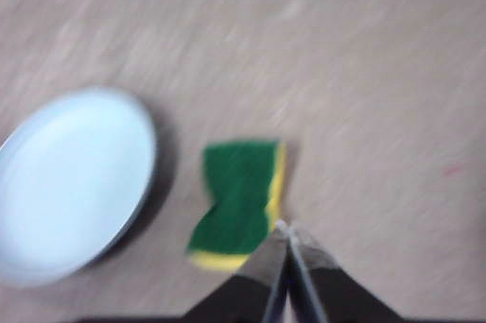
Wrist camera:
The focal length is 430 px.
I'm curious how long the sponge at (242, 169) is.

10.4 centimetres.

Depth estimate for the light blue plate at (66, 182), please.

42.5 centimetres.

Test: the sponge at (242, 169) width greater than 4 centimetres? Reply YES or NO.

YES.

